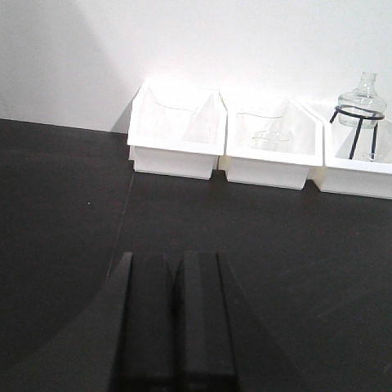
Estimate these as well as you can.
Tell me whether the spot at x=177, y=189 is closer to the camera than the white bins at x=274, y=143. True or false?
True
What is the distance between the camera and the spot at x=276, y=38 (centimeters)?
78.3
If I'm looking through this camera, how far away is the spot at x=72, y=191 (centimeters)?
57.1
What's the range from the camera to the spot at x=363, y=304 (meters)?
0.433
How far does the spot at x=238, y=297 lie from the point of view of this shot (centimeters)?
9.6
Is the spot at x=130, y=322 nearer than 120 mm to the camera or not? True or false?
True
